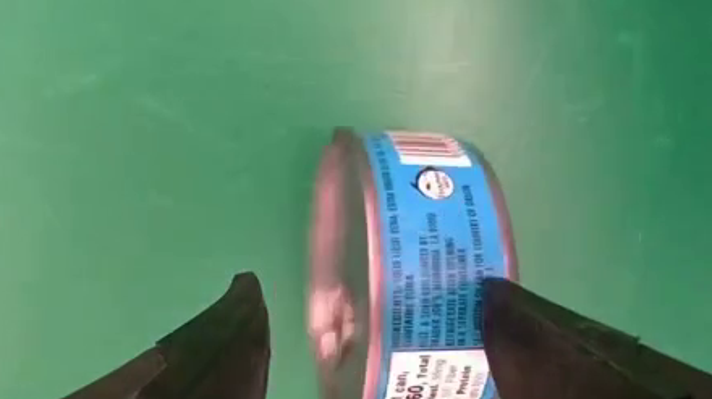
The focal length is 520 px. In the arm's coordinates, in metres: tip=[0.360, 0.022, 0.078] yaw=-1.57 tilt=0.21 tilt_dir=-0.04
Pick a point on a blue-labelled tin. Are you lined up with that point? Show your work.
Blue-labelled tin: pixel (410, 283)
Where the gripper would land: (384, 301)
Gap right in the picture ≈ 0.004 m
Gap up in the picture ≈ 0.007 m
Picture right, in the arm's axes = (cos(yaw), sin(yaw)) = (cos(-1.57), sin(-1.57)) = (0.001, -1.000)
Picture up, in the arm's axes = (-sin(yaw), cos(yaw)) = (1.000, 0.001)
Move = gap right · picture right + gap up · picture up = 0.004 · (0.001, -1.000) + 0.007 · (1.000, 0.001) = (0.007, -0.004) m
New position = tip + move = (0.360, 0.022) + (0.007, -0.004) = (0.367, 0.018) m
Length of the move = √(0.007² + (-0.004)²) = 0.008 m
Lined up (within 0.02 m)? 0.008 < 0.02, so yes
